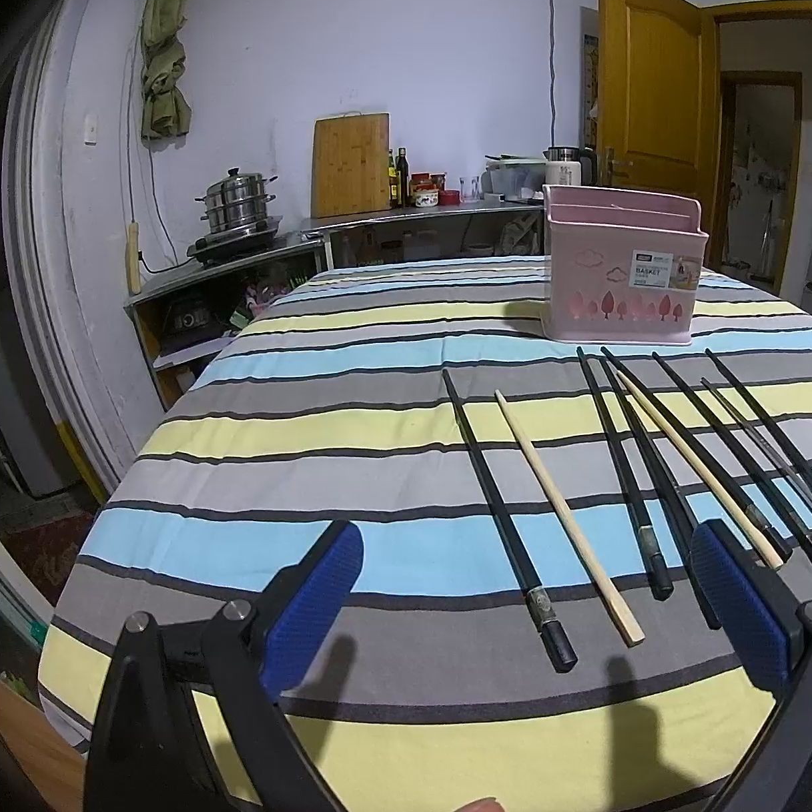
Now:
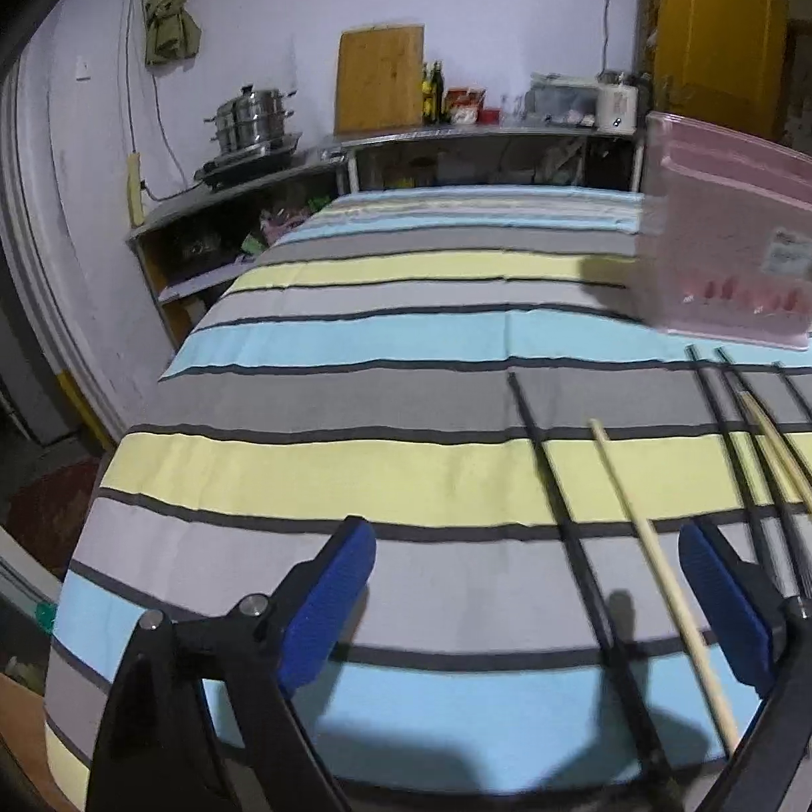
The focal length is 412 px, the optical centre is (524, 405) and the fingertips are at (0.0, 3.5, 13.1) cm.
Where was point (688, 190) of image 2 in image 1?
[564, 234]
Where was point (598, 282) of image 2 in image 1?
[518, 317]
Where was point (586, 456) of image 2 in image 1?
[490, 411]
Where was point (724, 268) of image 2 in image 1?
[600, 288]
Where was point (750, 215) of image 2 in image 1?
[614, 244]
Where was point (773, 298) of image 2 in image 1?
[647, 306]
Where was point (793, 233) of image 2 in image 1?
[651, 252]
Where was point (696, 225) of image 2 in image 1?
[573, 259]
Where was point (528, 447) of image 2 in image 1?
[452, 407]
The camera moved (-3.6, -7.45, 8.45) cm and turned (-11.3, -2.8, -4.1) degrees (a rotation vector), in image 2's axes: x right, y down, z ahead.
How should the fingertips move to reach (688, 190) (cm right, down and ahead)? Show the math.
Match in image 1: (564, 234)
Lens distortion: too large to triangulate
Estimated depth ~ 19.9 cm
Right of the camera ~ 9.4 cm
Down from the camera ~ -12.4 cm
Offset = (right, down, depth) - fingertips = (9.4, -12.4, 19.9) - (0.0, 3.5, 13.1) = (9.4, -15.9, 6.8) cm
Between the fingers? no
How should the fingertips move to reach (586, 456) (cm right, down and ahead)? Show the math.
Match in image 1: (490, 411)
Lens distortion: small
Without the rotation = (490, 411) rotated by (11.3, 2.8, 4.1) degrees = (512, 327)
Shift in y = 327 - 456 = -129 px
Pixels from centre = 327 - 405 = -78 px
Depth = (focal length * move down - pixels from centre * move ahead) / shift = (412 * (-7.45) - (-78) * 8.45) / (-129) = (-3069.4 - (-659.1)) / (-129) = -2410.3 / (-129) = 18.7 cm
Right of the camera = (x - centre x) * depth / focal length = (586 - 524) * 18.7 / 412 = 2.8 cm
Down from the camera = (y - centre y) * depth / focal length = (456 - 405) * 18.7 / 412 = 2.3 cm
Offset = (right, down, depth) - fingertips = (2.8, 2.3, 18.7) - (0.0, 3.5, 13.1) = (2.8, -1.2, 5.6) cm
Between the fingers? no
